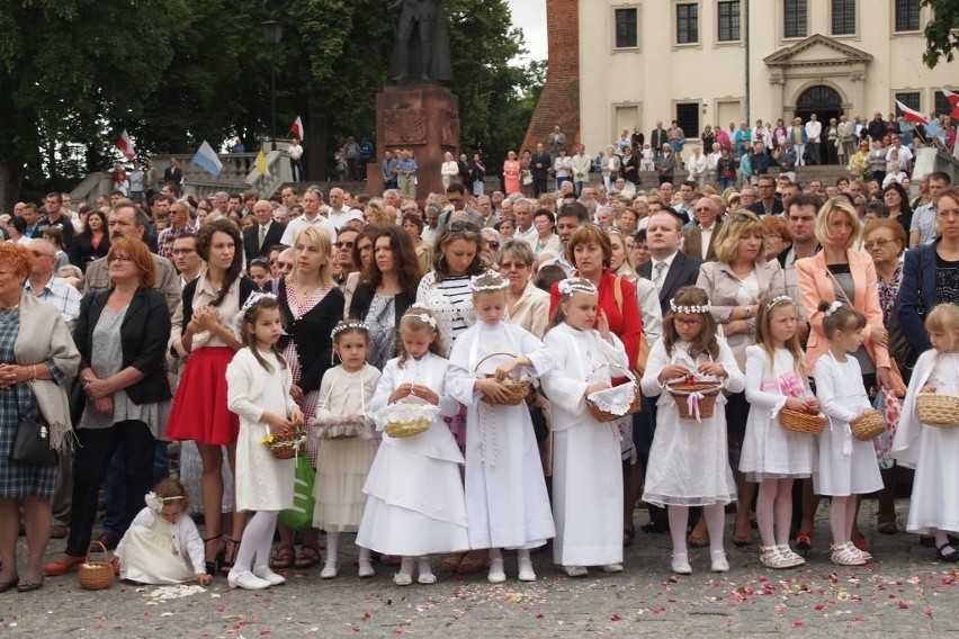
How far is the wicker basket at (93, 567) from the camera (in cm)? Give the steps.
Edge pixels: (97, 541), (97, 590)
True span ≈ 29.1 cm
Span in the image = 590 - 541 = 49 px
Focal length ≈ 1530 px
Distance = focal length × true span / span in the image = 1530 × 29.1 / 49 = 908.6 cm
